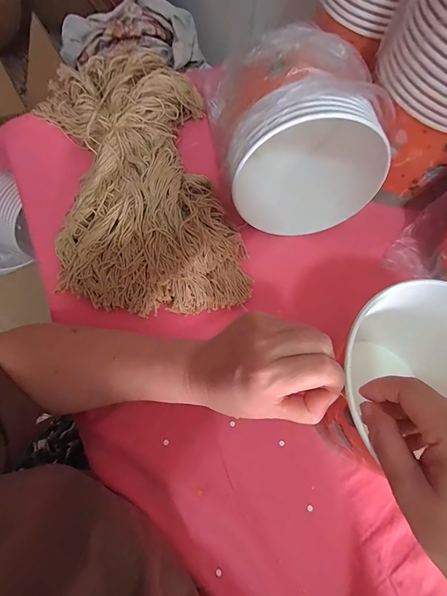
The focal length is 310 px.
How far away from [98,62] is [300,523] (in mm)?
627

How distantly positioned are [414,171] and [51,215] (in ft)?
1.639

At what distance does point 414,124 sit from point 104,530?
1.534 feet

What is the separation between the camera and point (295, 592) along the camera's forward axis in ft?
0.899

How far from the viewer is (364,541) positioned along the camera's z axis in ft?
0.977

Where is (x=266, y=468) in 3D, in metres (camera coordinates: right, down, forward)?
(0.043, 0.172, 0.316)

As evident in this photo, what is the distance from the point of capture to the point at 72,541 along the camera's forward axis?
0.631 feet

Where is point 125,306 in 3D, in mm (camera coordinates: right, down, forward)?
(-111, 9, 357)

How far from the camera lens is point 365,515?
30.5 centimetres

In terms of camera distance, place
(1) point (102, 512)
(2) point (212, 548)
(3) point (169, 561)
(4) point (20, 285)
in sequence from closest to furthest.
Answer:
1. (1) point (102, 512)
2. (3) point (169, 561)
3. (2) point (212, 548)
4. (4) point (20, 285)

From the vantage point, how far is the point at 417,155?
0.373 m

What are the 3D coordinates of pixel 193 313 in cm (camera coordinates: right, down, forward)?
(-3.5, 1.8, 36.5)

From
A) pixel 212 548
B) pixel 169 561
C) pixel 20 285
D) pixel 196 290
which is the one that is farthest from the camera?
pixel 20 285

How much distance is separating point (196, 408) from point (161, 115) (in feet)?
1.181

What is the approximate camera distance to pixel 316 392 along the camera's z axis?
225mm

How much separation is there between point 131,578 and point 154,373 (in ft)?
0.436

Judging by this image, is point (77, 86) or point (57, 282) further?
point (77, 86)

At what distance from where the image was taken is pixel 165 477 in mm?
306

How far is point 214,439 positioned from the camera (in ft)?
1.052

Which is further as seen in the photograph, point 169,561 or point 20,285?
point 20,285

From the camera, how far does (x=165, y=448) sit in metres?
0.314

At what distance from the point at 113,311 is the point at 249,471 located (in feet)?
0.737

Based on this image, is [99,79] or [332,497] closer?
[332,497]
